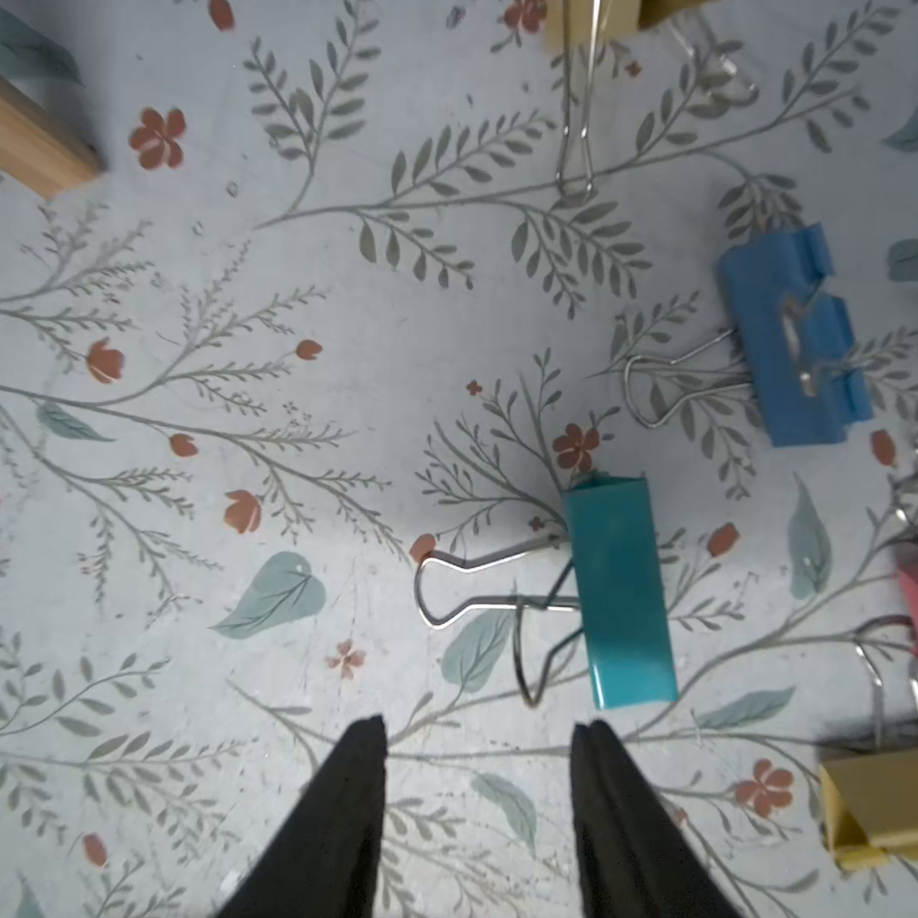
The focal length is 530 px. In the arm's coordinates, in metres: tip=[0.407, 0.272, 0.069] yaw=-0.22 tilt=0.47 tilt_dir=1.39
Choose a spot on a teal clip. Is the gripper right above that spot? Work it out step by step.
Teal clip: pixel (618, 589)
Going straight down, the gripper lands at: (493, 636)
Gap right in the picture ≈ 0.030 m
Gap up in the picture ≈ 0.019 m
Picture right, in the arm's axes = (cos(yaw), sin(yaw)) = (cos(-0.22), sin(-0.22)) = (0.976, -0.218)
Picture up, in the arm's axes = (-sin(yaw), cos(yaw)) = (0.218, 0.976)
Move = gap right × picture right + gap up × picture up = 0.030 × (0.976, -0.218) + 0.019 × (0.218, 0.976) = (0.033, 0.012) m
New position = tip + move = (0.407, 0.272) + (0.033, 0.012) = (0.440, 0.284) m
Distance to move = √(0.033² + 0.012²) = 0.035 m
Lined up (within 0.02 m)? 0.035 ≥ 0.02, so no
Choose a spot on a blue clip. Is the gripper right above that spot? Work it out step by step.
Blue clip: pixel (790, 345)
Going straight down, the gripper lands at: (493, 636)
Gap right in the picture ≈ 0.077 m
Gap up in the picture ≈ 0.076 m
Picture right, in the arm's axes = (cos(yaw), sin(yaw)) = (cos(-0.22), sin(-0.22)) = (0.976, -0.218)
Picture up, in the arm's axes = (-sin(yaw), cos(yaw)) = (0.218, 0.976)
Move = gap right × picture right + gap up × picture up = 0.077 × (0.976, -0.218) + 0.076 × (0.218, 0.976) = (0.092, 0.057) m
New position = tip + move = (0.407, 0.272) + (0.092, 0.057) = (0.499, 0.329) m
Distance to move = √(0.092² + 0.057²) = 0.108 m
Lined up (within 0.02 m)? 0.108 ≥ 0.02, so no
